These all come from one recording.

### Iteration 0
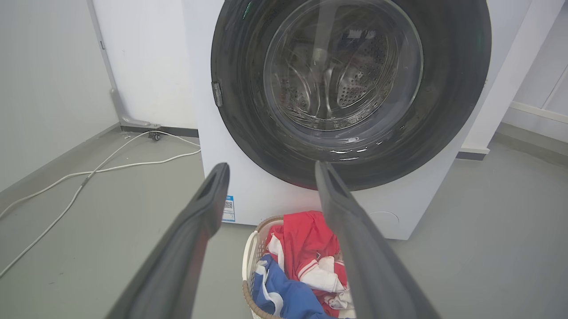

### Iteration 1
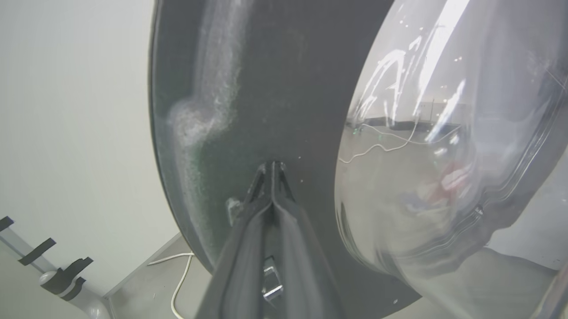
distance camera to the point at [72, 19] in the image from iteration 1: 410 mm
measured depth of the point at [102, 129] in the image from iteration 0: 1046 mm
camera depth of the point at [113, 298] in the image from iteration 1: 707 mm
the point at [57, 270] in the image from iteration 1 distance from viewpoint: 551 mm
